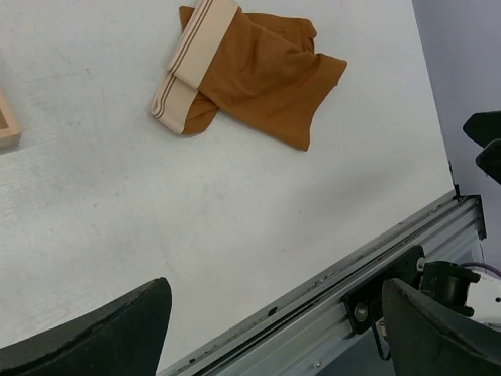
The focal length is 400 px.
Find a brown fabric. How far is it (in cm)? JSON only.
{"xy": [271, 84], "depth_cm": 49.0}
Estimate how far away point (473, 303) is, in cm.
51.1
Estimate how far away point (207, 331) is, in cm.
46.6
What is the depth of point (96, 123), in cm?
39.1
